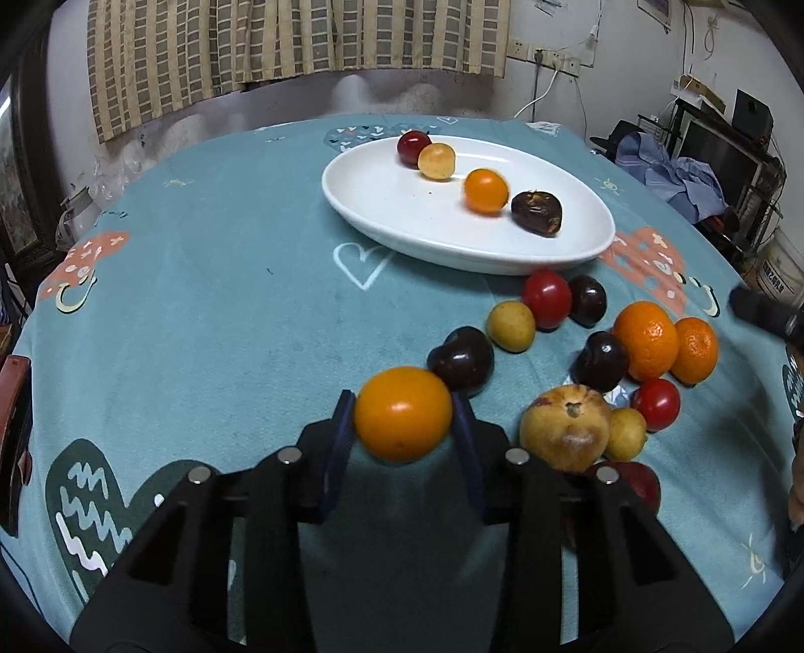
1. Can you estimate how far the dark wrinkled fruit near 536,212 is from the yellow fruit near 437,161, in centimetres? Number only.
11.3
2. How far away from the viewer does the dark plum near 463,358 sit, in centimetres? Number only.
13.0
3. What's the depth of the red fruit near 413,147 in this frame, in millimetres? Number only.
285
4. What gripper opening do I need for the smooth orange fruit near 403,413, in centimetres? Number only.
3.5
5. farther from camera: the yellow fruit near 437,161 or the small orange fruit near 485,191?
yellow fruit
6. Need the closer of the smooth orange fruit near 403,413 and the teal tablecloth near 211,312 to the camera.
smooth orange fruit
